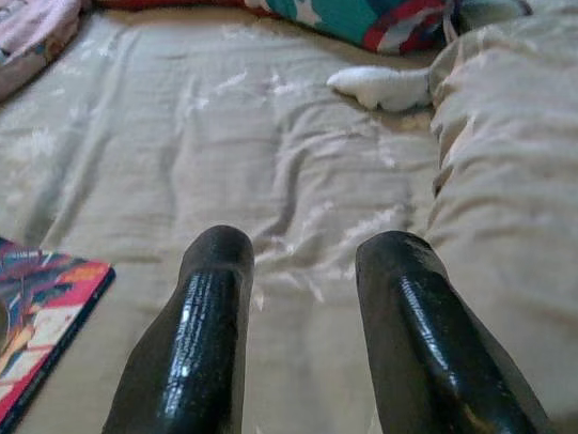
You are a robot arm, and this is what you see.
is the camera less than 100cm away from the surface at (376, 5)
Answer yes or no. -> Yes.
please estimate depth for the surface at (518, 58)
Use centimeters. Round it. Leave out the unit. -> 52
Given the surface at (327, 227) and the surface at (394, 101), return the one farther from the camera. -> surface at (394, 101)
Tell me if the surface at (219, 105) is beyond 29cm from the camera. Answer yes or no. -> Yes.
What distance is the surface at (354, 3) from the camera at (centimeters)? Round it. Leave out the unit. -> 70
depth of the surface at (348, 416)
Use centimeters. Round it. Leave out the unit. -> 33
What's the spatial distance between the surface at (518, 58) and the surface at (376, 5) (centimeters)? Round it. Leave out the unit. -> 26
